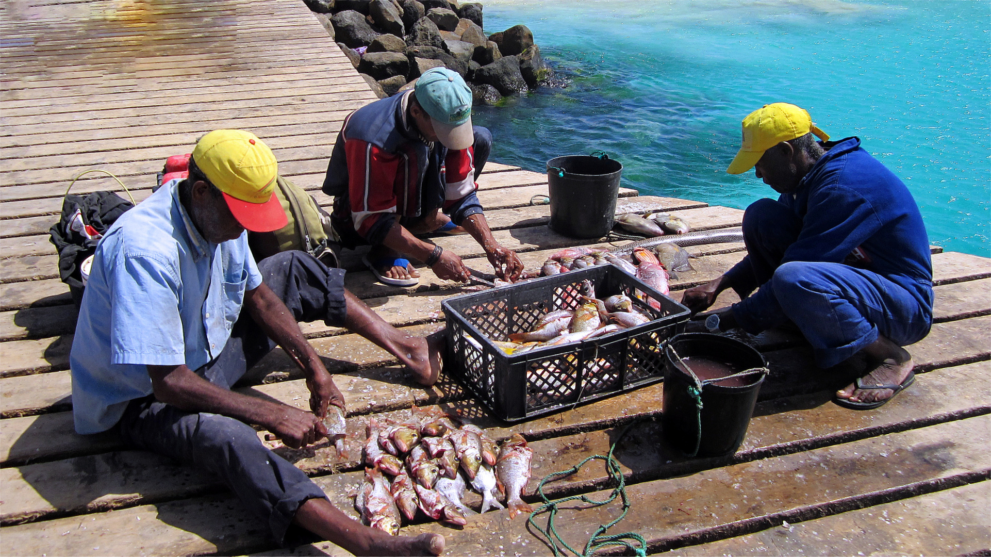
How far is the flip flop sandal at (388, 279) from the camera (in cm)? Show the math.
Edge pixels: (362, 258), (418, 281)
Real size ≈ 35.0 cm
Size in pixels = √((418 - 362)² + (281 - 258)²) = 61 px
Focal length ≈ 680 px
Depth = focal length × real size / size in pixels = 680 × 35.0 / 61 = 390.2 cm
